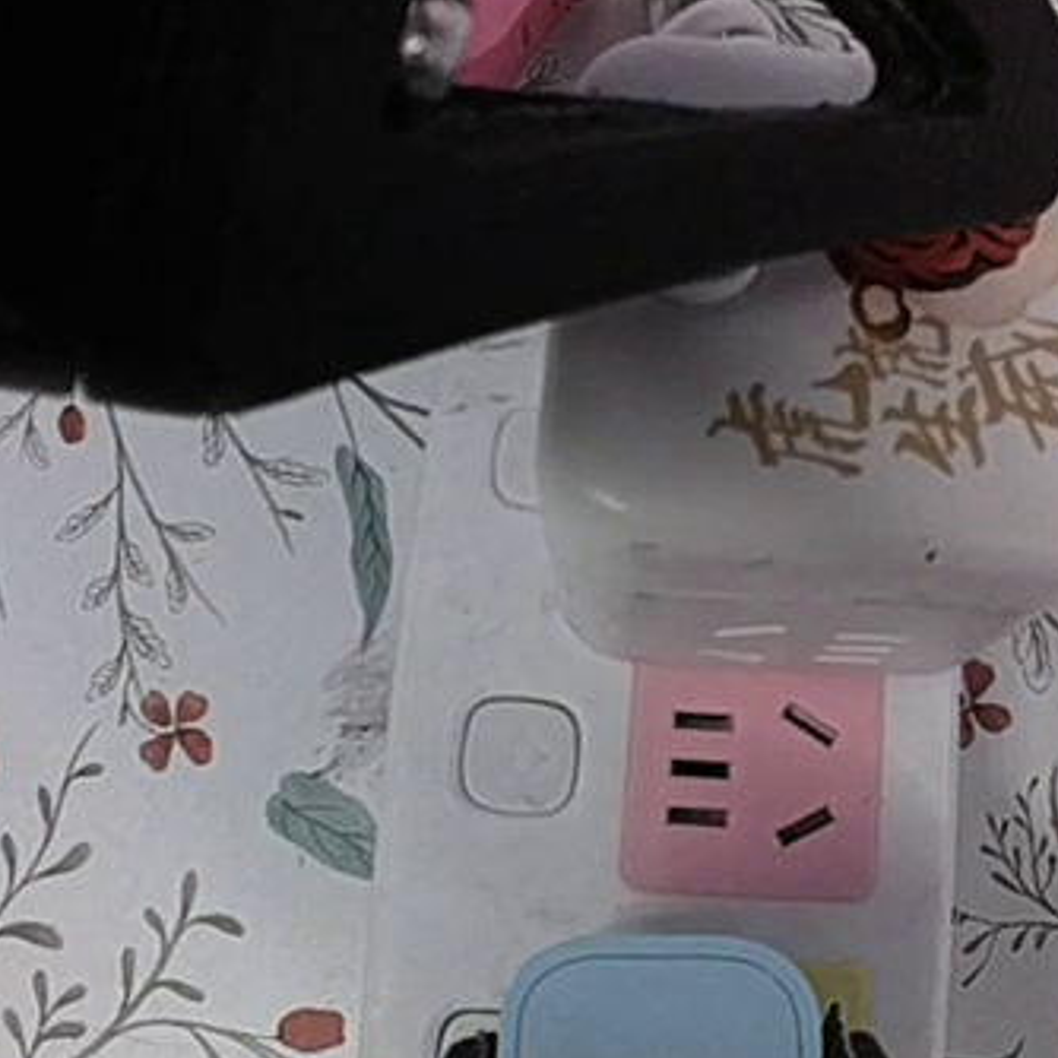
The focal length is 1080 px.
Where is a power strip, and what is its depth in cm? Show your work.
Location: (508, 847)
Endpoints: (387, 755), (956, 787)
Apparent size = √((956 − 387)² + (787 − 755)²) = 570 px
True size ≈ 7.6 cm
Depth = focal length × true size ÷ apparent size = 1080 × 7.6 ÷ 570 = 14.4 cm
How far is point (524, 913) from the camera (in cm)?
13.3
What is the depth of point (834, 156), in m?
0.070
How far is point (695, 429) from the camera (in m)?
0.090
